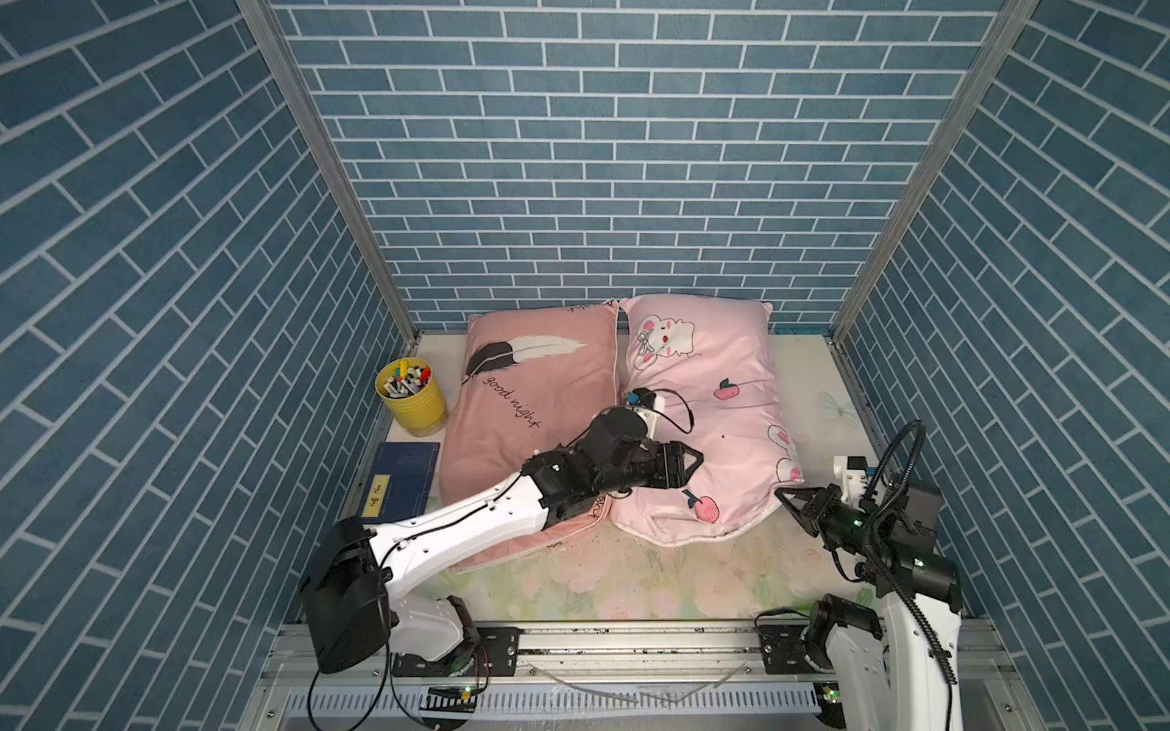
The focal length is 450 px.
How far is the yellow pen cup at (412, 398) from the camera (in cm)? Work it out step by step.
Endpoints: (393, 359), (432, 436)
Actual size ≈ 19.2 cm
Size in the image = √((432 - 393)² + (436 - 359)²) = 86 px
Distance = focal length · actual size / size in the image = 450 · 19.2 / 86 = 100.5 cm
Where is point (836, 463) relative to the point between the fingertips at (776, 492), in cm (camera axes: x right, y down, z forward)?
8.6, -5.5, -2.9
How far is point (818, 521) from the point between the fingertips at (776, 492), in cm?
10.9
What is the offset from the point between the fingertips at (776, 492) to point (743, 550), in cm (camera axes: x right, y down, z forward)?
-2.5, 13.8, 10.1
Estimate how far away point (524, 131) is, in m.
0.87
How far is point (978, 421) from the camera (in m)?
0.81
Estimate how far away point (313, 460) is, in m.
0.86
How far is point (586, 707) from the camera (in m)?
0.71
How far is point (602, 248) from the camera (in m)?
1.07
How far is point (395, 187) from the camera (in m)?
0.95
